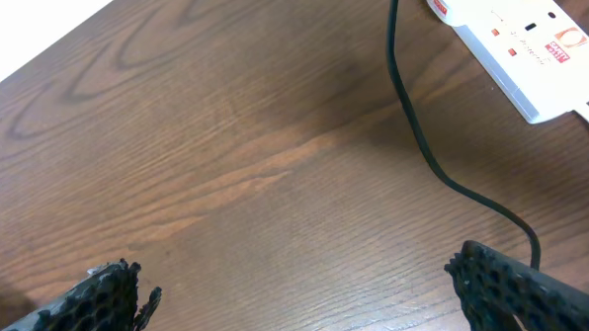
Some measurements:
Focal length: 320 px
viewer distance to pixel <104, 176> (inches) = 15.2
lens-to-pixel <582, 244> distance (inches) = 9.6
distant one of pixel <242, 310>, pixel <94, 126> = pixel <94, 126>
camera proximity pixel <123, 211> vs pixel <506, 157> = pixel <506, 157>
lens-to-pixel <242, 76> distance (inches) = 14.1
3D dist pixel <123, 211> to pixel <94, 126> (inches) = 5.0
pixel <242, 76> → pixel <242, 310> length (inches) = 9.6
